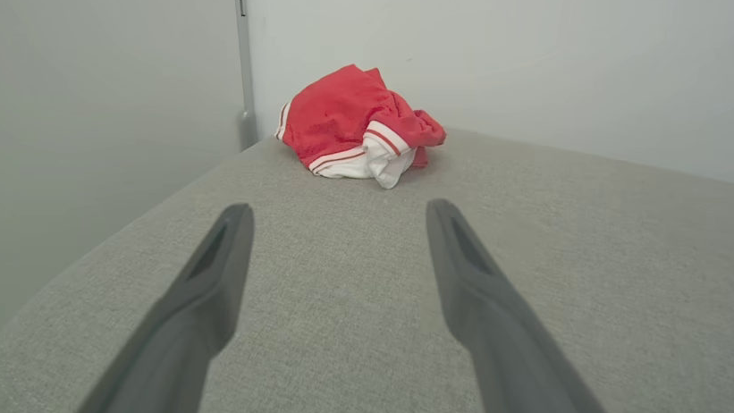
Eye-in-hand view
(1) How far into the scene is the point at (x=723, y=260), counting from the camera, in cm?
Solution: Approx. 33.1 centimeters.
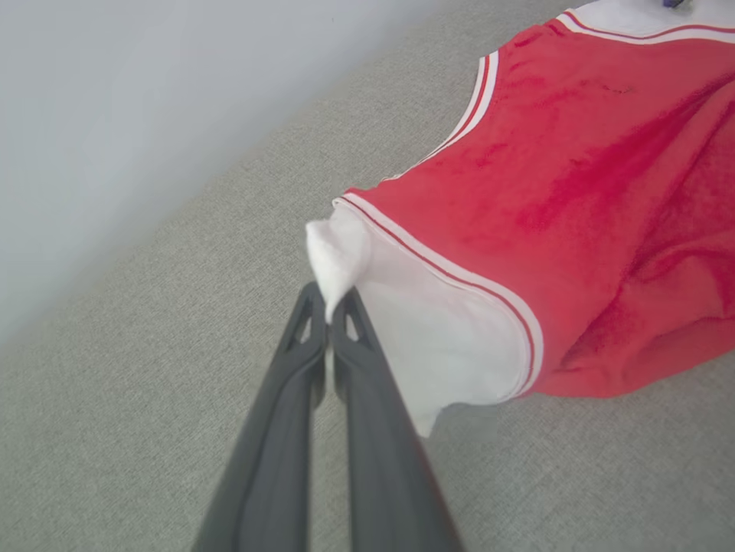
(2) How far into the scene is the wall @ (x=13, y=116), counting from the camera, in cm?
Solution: Approx. 32.3 centimeters.
